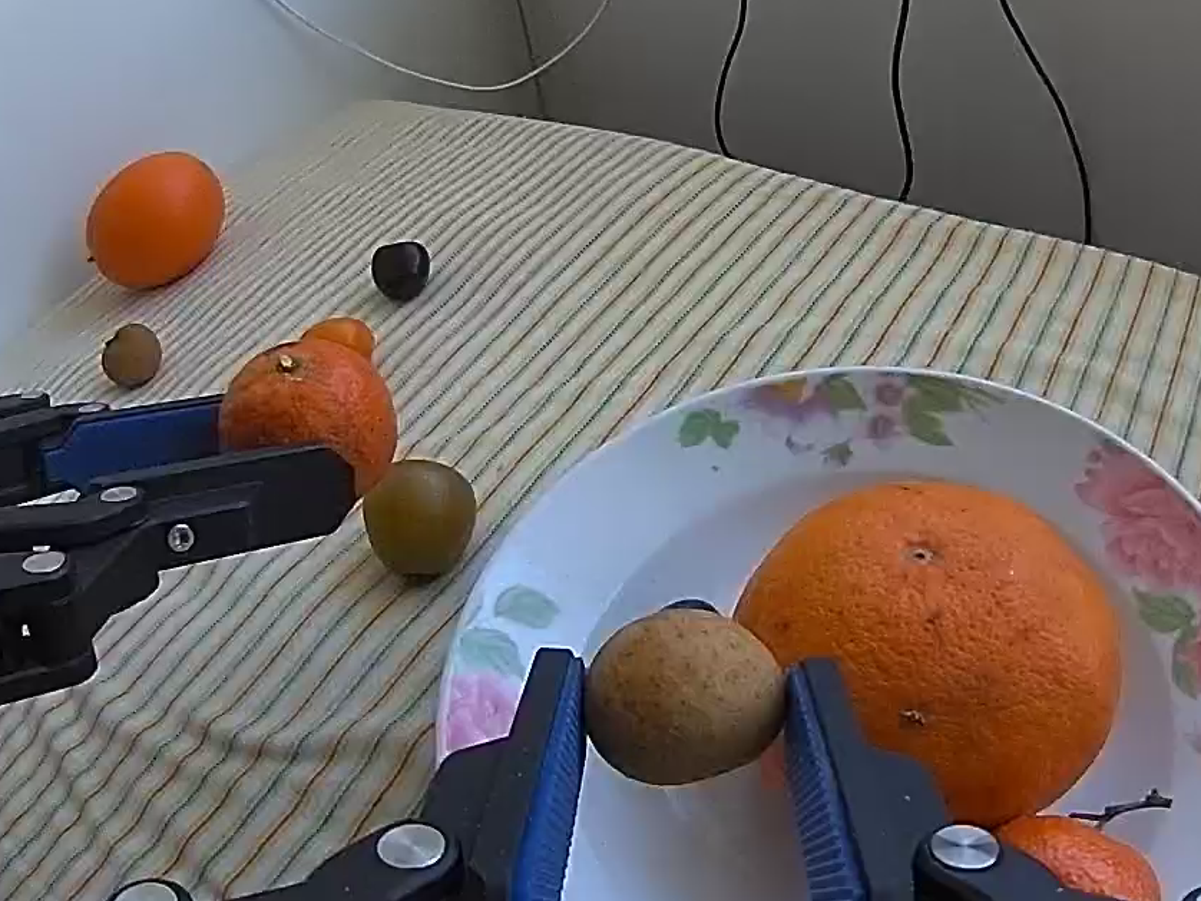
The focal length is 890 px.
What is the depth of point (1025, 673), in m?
0.130
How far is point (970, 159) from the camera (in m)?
0.463
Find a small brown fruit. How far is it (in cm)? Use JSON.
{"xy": [685, 695], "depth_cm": 11.0}
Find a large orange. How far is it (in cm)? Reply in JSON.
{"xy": [936, 649], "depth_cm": 13.4}
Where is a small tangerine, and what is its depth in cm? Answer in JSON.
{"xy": [1087, 857], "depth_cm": 11.5}
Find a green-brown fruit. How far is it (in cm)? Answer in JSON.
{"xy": [420, 517], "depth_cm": 22.6}
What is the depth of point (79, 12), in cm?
34.3
